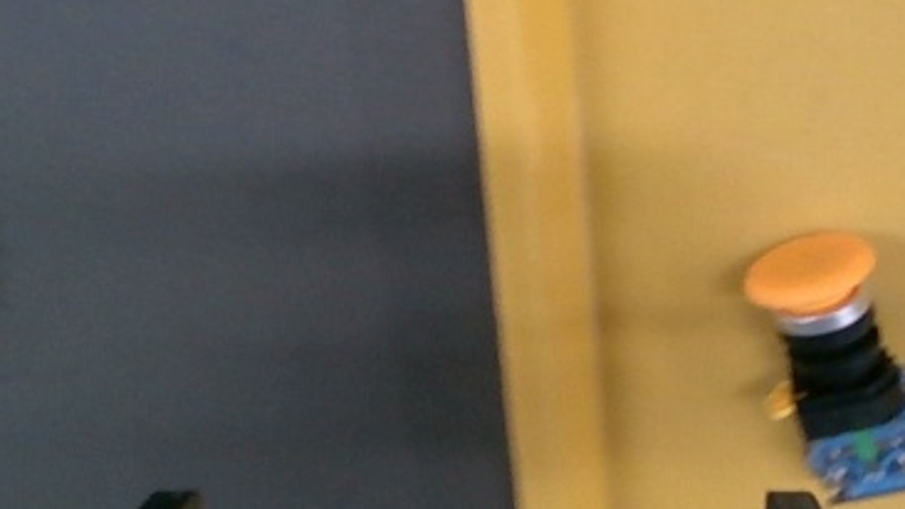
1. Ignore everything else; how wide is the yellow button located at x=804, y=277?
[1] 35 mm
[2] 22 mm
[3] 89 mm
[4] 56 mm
[1] 35 mm
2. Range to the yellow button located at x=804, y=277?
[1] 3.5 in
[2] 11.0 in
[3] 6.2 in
[2] 11.0 in
